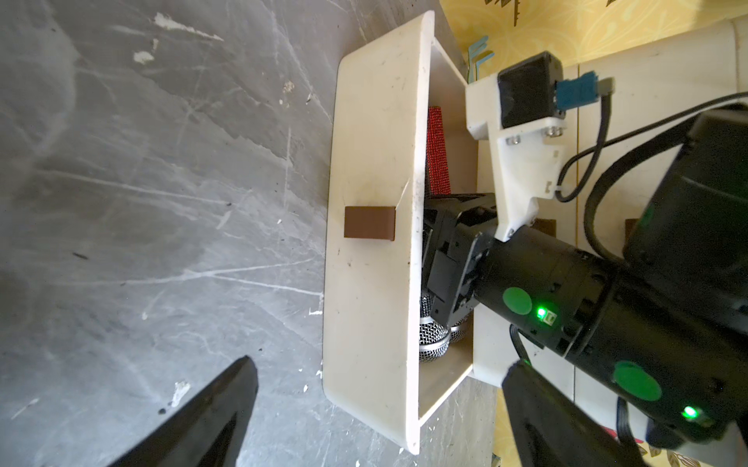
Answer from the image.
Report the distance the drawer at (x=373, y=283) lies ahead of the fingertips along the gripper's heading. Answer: Roughly 0.07 m.
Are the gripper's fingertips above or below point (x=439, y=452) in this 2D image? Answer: Above.
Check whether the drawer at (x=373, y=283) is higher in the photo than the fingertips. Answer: Yes.
